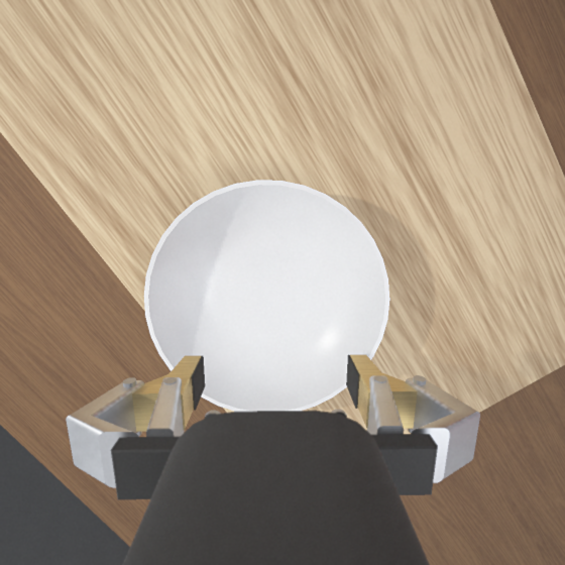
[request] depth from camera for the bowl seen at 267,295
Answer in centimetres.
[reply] About 26.1 cm from the camera.
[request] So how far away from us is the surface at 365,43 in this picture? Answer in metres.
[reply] It's roughly 0.226 m from the lens.
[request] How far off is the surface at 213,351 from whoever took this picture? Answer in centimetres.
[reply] Looks like 25.9 cm.
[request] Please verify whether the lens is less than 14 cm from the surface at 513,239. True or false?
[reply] false
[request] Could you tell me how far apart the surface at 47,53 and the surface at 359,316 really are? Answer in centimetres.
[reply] Roughly 29.4 cm.
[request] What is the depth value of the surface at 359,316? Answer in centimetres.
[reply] I'd estimate 24.8 cm.
